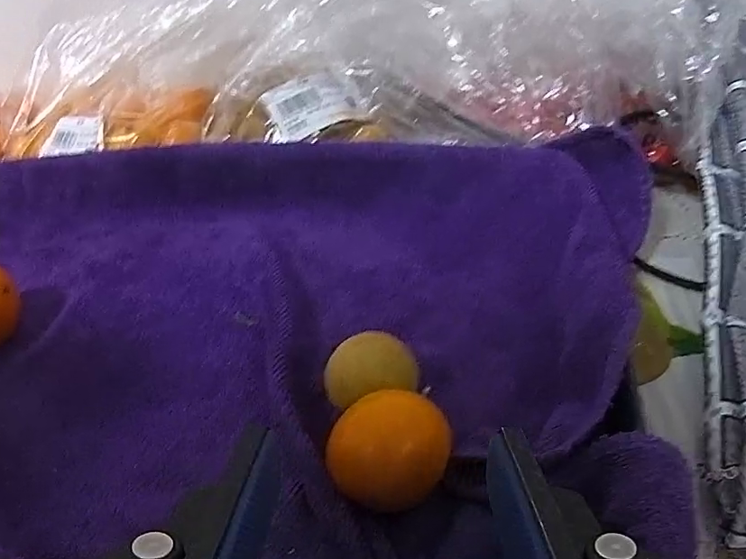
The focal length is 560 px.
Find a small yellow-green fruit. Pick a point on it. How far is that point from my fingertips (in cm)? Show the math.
Where the fingertips would meet: pixel (387, 452), depth ~ 12.9 cm
Small yellow-green fruit: pixel (371, 369), depth ~ 15.8 cm
Ahead = object depth - fingertip depth = 15.8 - 12.9 = 2.9 cm
Right of the fingertips ~ -0.5 cm
Down from the fingertips ~ -1.6 cm
Straight-line distance = sqrt(ahead**2 + right**2 + down**2) = sqrt(2.9**2 + (-0.5)**2 + (-1.6)**2) = 3.3 cm
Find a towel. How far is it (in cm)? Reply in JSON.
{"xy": [193, 245], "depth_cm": 24.3}
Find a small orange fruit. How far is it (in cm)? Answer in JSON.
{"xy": [389, 450], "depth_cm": 13.3}
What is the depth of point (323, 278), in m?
0.220
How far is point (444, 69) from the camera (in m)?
0.273
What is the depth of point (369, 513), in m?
0.139
